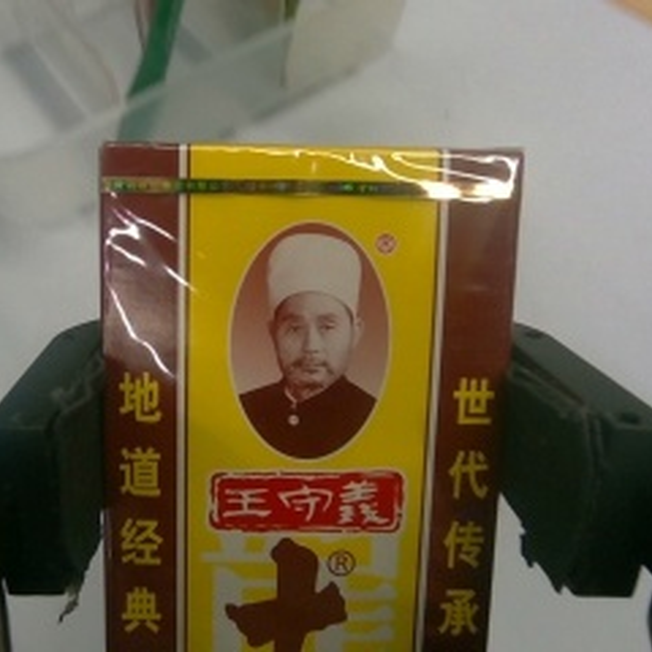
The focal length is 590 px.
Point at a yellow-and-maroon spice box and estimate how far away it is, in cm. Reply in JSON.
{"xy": [308, 408], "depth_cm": 8.4}
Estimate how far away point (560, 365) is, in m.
0.083
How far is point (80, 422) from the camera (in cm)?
7.5
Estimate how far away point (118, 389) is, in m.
0.084
